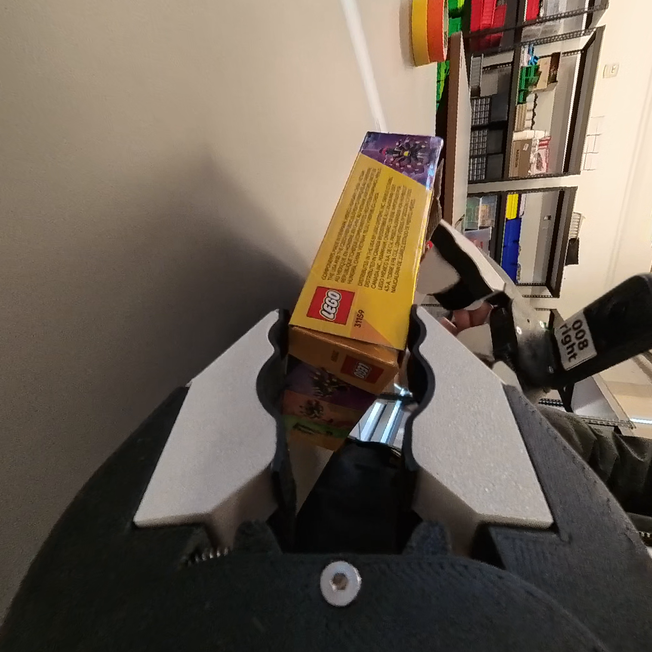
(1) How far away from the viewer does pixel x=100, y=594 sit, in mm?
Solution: Its depth is about 53 millimeters.
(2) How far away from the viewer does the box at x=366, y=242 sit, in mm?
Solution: Its depth is about 142 millimeters.
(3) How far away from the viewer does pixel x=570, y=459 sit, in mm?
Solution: Its depth is about 67 millimeters.
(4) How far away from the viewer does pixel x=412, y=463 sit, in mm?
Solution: Its depth is about 69 millimeters.
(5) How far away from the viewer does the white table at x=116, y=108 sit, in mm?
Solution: Its depth is about 139 millimeters.
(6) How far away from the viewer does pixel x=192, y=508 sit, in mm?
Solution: Its depth is about 64 millimeters.
